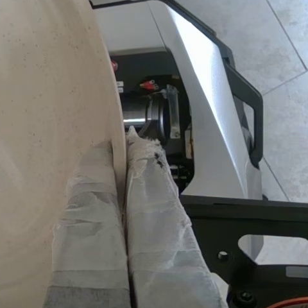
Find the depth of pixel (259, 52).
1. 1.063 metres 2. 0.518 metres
1.
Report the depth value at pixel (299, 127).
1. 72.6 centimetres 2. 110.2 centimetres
2.
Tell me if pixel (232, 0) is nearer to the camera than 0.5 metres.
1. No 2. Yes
1.
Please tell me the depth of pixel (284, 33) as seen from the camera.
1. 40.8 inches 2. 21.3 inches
1.
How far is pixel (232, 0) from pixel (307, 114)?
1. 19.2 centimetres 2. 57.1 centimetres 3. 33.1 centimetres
3.
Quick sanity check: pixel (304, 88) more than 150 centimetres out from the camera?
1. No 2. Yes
1.
